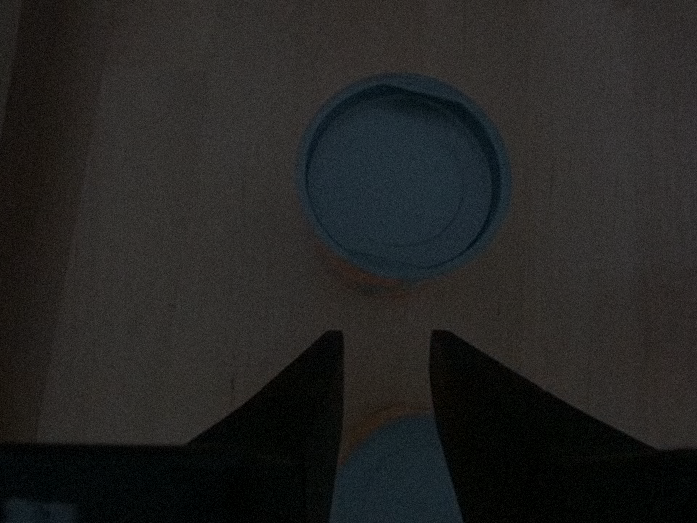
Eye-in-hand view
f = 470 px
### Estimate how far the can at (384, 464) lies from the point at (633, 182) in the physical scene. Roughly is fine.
Straight line: 16 cm.

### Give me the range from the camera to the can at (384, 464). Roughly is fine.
The camera is 16 cm from the can at (384, 464).

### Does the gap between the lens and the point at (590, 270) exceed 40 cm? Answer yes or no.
No

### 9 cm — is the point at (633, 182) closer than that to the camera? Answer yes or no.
No

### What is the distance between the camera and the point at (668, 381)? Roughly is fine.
About 19 cm from the camera.

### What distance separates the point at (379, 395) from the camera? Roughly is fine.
The point at (379, 395) sits about 18 cm away.

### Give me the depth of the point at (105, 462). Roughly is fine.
The depth is 3 cm.

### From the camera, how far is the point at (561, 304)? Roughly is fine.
The camera is 19 cm from the point at (561, 304).

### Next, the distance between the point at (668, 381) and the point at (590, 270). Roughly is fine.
Around 5 cm.

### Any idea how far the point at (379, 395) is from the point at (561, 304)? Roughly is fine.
8 cm

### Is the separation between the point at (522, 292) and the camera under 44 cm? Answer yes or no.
Yes

